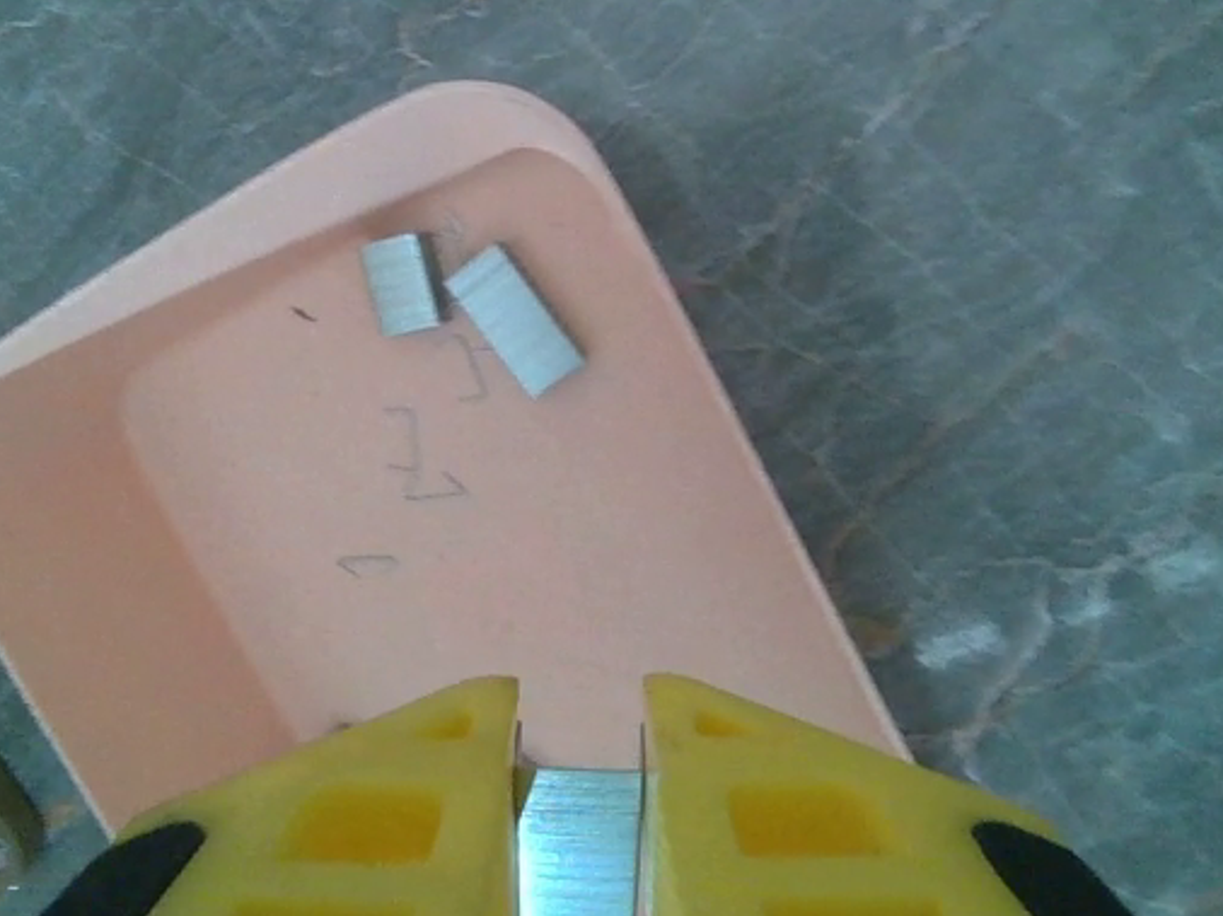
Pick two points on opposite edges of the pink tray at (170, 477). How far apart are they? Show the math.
Actual size ≈ 13.4 cm
Edge pixels: (49, 730), (722, 389)
Apparent size = √((722 - 49)² + (730 - 389)²) = 754 px
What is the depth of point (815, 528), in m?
0.174
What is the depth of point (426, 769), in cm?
7.2
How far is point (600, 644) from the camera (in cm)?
18.6
